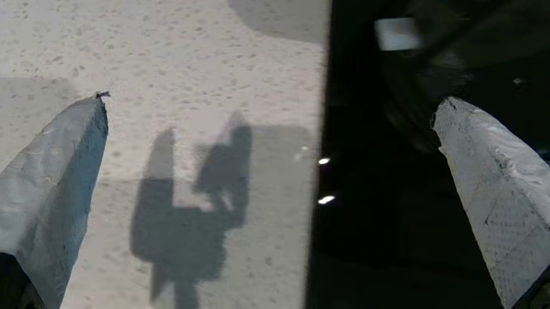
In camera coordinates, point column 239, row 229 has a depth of 23.8 cm.
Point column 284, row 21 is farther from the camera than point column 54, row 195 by 19.2 cm.
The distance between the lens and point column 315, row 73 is 27.5 cm.
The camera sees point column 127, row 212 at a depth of 22.2 cm.
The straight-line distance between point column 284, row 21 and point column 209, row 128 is 9.0 cm.
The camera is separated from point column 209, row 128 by 24.6 cm.
